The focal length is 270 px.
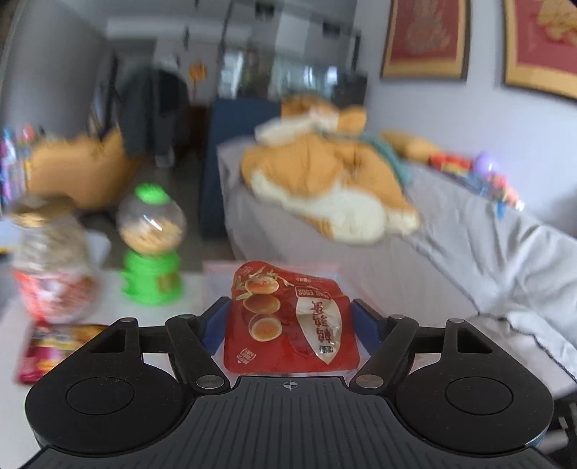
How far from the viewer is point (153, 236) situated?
30.1 cm

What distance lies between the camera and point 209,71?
150.87 inches

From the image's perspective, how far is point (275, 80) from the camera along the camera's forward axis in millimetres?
1485

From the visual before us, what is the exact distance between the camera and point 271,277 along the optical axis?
5.85 inches

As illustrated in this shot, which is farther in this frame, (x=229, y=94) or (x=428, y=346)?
(x=229, y=94)

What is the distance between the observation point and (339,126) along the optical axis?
1182 millimetres

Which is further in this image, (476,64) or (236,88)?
(236,88)

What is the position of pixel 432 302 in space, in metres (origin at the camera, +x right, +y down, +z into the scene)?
(0.369, 0.167, 0.615)

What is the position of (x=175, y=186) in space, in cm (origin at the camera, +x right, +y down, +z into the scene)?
(-119.4, -54.1, 260.9)

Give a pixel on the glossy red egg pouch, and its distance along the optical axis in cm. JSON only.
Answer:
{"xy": [289, 318], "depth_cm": 12.7}

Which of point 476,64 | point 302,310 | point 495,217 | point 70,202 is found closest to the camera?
point 302,310

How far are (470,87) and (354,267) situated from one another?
1.111 m

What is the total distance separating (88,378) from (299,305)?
0.335ft

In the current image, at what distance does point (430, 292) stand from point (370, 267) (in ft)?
0.601

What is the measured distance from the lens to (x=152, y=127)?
43.89 inches

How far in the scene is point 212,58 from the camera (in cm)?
375.7

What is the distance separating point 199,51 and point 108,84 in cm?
189.3

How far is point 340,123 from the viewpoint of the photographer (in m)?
1.192
